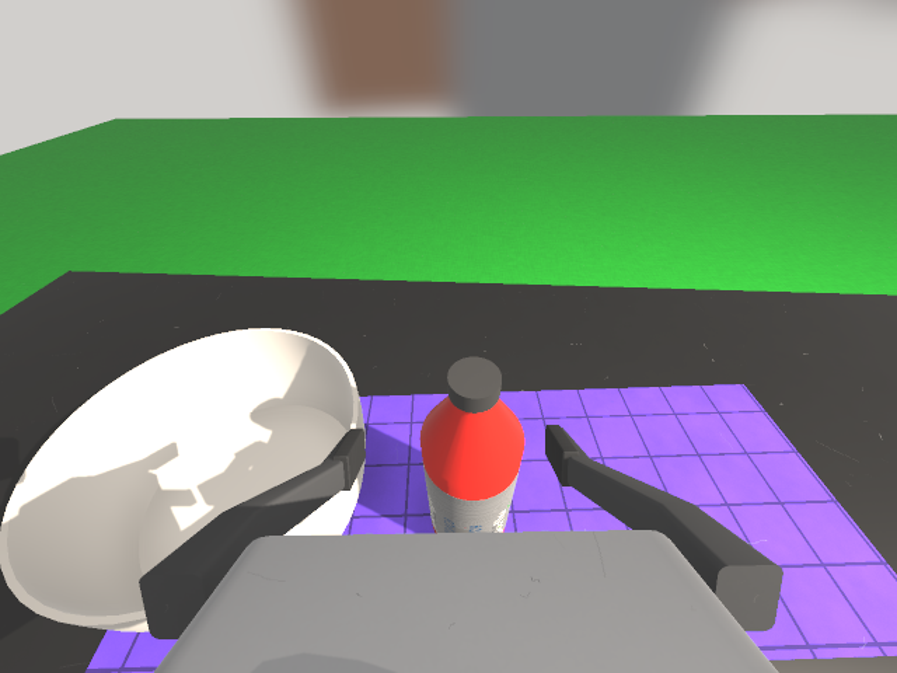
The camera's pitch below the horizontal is 43°.
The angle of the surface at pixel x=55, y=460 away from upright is 1°.
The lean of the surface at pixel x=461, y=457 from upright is 29°.
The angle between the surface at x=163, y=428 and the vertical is 12°.
